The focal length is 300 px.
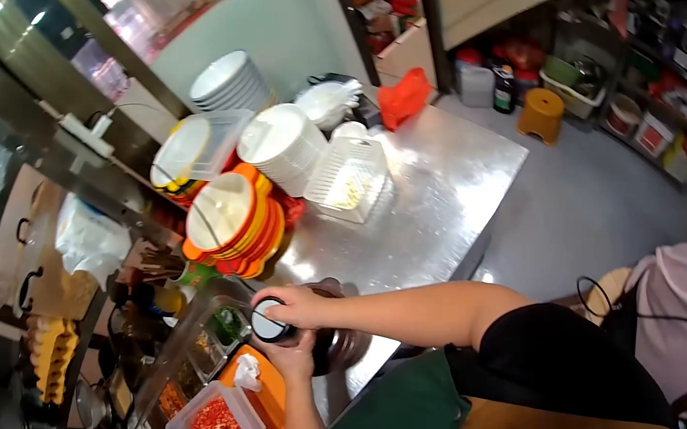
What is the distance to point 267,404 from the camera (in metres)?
0.59

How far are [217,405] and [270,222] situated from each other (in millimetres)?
456

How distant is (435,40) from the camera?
4.949 ft

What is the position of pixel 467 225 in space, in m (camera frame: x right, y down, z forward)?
(0.279, 0.022, 0.636)

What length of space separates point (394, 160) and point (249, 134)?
1.289 feet

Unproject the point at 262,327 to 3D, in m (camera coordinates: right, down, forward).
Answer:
(-0.124, 0.166, 0.412)

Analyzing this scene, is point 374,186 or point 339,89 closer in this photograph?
point 374,186

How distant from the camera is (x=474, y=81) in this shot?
5.097 ft

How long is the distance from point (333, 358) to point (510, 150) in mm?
664

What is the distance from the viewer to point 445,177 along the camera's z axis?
71.1 cm

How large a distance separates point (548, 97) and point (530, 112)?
15.5 cm

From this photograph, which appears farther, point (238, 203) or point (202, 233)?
point (238, 203)

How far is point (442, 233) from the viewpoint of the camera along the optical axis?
25.60 inches

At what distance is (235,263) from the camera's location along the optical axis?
0.63 metres

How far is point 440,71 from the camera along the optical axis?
169.4 centimetres

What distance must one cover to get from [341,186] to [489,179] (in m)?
0.38

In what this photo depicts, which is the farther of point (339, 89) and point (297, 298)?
point (339, 89)

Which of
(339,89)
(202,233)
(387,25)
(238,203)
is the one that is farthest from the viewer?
(387,25)

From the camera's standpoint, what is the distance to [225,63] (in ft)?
2.23

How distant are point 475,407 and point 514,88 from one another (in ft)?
6.05

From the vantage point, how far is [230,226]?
69.7 cm

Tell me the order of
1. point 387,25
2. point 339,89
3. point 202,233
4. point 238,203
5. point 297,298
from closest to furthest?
point 297,298, point 202,233, point 238,203, point 339,89, point 387,25

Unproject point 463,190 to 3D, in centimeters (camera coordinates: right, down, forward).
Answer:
(28.7, -6.2, 67.6)
